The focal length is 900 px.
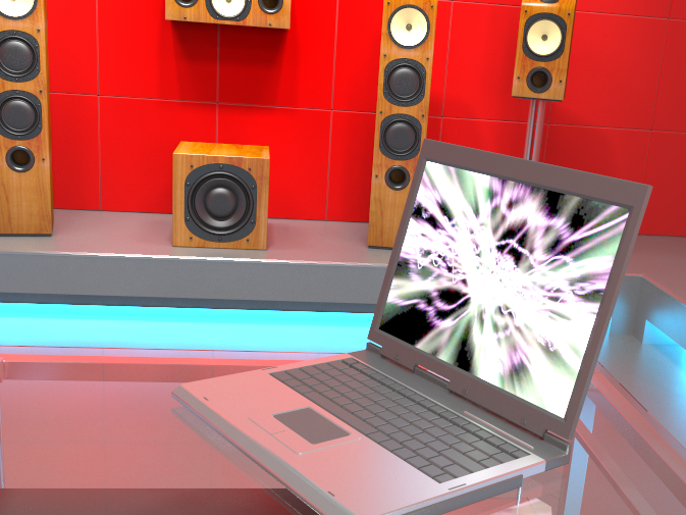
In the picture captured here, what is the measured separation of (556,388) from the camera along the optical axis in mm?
903

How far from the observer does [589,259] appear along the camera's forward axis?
898 mm

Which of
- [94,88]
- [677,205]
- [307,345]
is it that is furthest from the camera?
[677,205]

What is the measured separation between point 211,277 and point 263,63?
1101 mm

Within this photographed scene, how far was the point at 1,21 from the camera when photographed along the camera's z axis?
3331mm

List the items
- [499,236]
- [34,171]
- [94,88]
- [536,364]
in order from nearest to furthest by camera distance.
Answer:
[536,364] → [499,236] → [34,171] → [94,88]

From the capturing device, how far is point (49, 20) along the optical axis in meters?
3.87

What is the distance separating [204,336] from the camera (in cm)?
329

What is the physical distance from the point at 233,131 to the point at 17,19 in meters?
1.02

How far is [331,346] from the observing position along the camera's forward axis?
3261 mm

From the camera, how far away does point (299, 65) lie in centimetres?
400

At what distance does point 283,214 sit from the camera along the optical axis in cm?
415

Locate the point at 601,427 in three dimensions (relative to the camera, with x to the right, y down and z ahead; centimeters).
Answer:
(29, 19, 99)

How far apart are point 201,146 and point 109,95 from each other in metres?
0.58

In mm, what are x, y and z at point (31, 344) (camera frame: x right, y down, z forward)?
(-1055, 295, 3112)

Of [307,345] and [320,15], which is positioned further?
[320,15]

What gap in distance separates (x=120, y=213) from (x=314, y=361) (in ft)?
10.2

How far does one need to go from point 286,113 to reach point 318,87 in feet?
0.59

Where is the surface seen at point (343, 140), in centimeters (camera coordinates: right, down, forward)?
(0, -52, 409)

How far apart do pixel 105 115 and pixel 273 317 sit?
1206 millimetres

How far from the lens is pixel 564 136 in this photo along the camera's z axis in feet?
13.7

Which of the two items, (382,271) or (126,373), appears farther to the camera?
(382,271)

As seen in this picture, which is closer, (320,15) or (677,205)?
(320,15)
